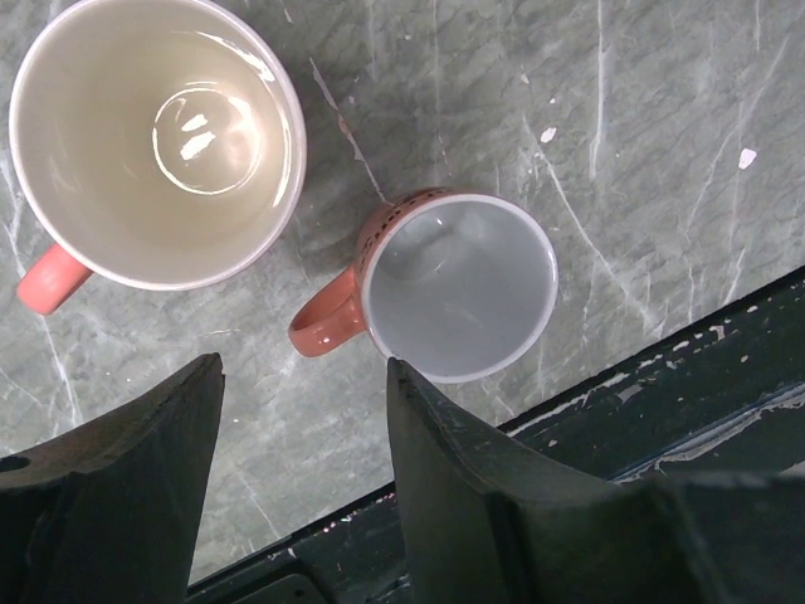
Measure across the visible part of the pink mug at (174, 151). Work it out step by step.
Physical span ≈ 8.0 cm
Opposite edges: (14, 160), (304, 144)
Span in pixels = √((304 - 14)² + (160 - 144)²) = 290 px
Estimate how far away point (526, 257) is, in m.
0.198
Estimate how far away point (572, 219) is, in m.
0.275
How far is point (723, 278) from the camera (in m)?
0.292
